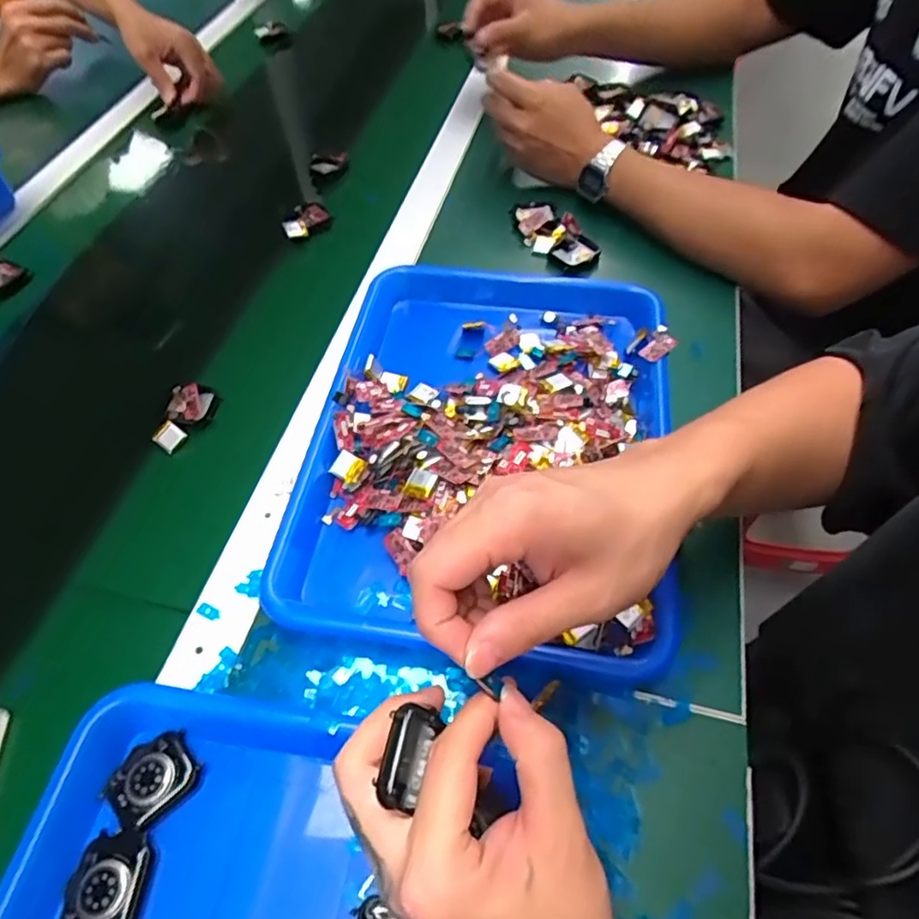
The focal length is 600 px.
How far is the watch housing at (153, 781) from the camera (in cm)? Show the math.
Edges: (113, 812), (189, 748)
Actual span ~ 5.3 cm
Apparent span = sqrt((189 - 113)**2 + (812 - 748)**2) = 99 px
Distance = focal length * actual span / apparent span = 600 * 5.3 / 99 = 32.1 cm
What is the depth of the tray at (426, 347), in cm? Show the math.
Edges: (259, 594), (677, 591)
Actual span ~ 30.4 cm
Apparent span = sqrt((677 - 259)**2 + (594 - 591)**2) = 418 px
Distance = focal length * actual span / apparent span = 600 * 30.4 / 418 = 43.6 cm
